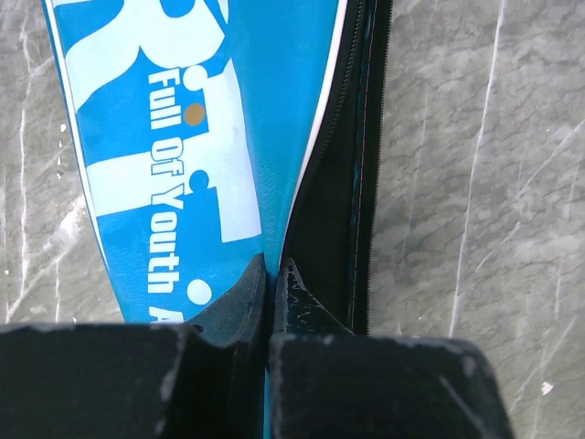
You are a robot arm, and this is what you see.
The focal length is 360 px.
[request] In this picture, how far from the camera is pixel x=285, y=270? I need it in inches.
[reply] The depth is 4.9 inches.
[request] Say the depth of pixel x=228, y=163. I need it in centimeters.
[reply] Around 17.8 centimeters.
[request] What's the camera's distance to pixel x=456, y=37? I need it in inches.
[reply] The camera is 9.3 inches from pixel x=456, y=37.
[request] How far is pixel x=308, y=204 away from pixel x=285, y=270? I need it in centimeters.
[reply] 9.2 centimeters or so.
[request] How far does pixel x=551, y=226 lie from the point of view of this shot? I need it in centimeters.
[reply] Approximately 24.8 centimeters.
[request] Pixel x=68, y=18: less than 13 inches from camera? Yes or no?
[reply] Yes.
